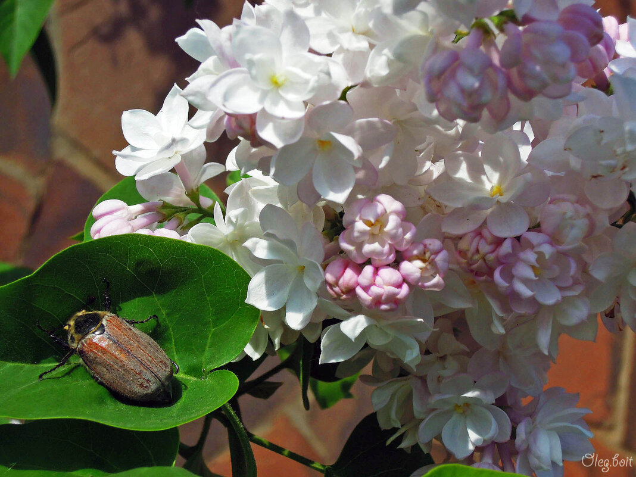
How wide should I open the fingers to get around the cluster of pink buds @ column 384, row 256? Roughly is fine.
2 centimeters
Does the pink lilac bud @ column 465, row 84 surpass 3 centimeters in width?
no
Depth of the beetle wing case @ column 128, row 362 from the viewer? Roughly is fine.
17 centimeters
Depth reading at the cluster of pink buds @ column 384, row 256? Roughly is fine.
15 centimeters
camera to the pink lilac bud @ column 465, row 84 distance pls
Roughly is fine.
14 centimeters
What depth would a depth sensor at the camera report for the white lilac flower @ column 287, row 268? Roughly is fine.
17 centimeters
